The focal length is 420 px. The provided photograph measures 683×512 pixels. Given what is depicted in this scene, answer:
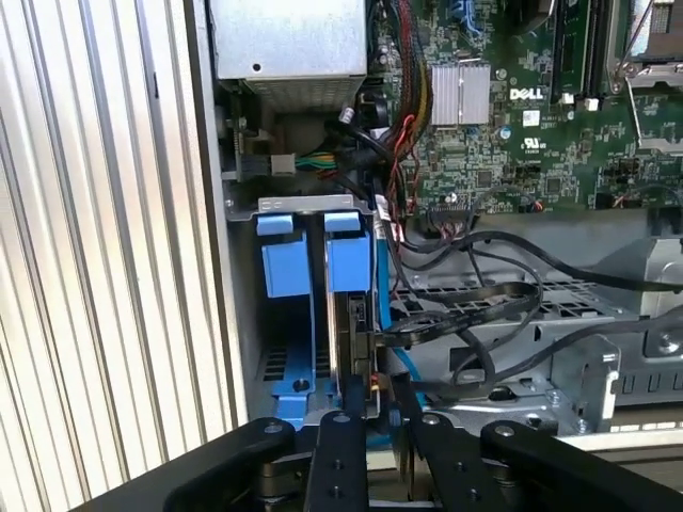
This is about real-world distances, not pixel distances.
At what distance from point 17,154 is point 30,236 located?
0.208 ft

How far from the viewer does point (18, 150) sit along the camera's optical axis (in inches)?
12.53

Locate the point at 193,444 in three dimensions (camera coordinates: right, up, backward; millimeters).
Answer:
(-134, -166, -382)

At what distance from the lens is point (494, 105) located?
12.78 inches

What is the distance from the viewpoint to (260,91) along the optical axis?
201 mm

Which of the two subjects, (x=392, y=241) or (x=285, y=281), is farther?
(x=392, y=241)

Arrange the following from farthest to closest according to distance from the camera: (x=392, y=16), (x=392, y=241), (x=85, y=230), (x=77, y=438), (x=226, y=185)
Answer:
(x=77, y=438)
(x=85, y=230)
(x=392, y=241)
(x=392, y=16)
(x=226, y=185)

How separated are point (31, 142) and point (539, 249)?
1.365ft

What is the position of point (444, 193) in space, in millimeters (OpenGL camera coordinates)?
(83, 54, -338)

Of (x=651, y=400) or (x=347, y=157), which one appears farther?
(x=651, y=400)

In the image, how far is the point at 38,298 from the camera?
1.127 feet

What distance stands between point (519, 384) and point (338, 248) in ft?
0.580

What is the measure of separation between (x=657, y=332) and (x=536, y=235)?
0.117 m

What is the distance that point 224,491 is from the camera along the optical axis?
9.0 cm

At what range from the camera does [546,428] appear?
237 millimetres

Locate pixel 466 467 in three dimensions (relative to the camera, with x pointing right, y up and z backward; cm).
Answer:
(2.6, -4.2, -8.5)

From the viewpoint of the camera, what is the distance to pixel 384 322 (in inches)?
10.62

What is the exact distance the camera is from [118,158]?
0.327 metres

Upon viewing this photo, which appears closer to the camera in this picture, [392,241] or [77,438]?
[392,241]

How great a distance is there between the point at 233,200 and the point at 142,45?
20.3 cm

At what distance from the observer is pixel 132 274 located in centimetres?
34.8

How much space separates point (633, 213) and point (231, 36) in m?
0.364

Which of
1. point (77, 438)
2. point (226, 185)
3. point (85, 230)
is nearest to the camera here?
point (226, 185)
